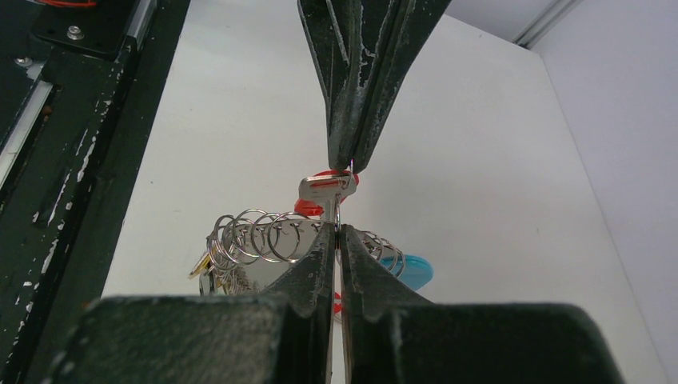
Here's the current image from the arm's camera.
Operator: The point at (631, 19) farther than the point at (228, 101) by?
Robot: 20.4 centimeters
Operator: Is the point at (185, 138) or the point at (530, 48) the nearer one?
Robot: the point at (185, 138)
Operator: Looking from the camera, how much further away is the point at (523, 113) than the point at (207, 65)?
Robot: 22.5 centimeters
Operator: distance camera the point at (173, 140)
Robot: 34.7 centimeters
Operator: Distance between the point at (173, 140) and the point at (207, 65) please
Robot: 11.2 centimeters
